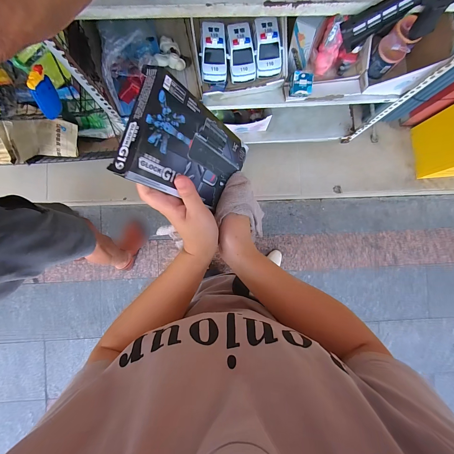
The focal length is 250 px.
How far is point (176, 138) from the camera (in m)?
0.292
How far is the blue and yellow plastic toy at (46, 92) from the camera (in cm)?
60.6
